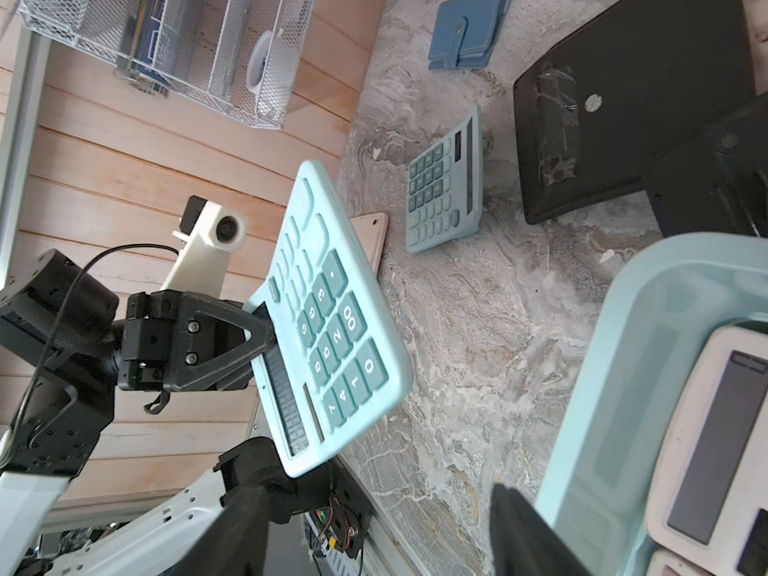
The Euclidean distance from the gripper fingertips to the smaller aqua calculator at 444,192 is 0.40 m.
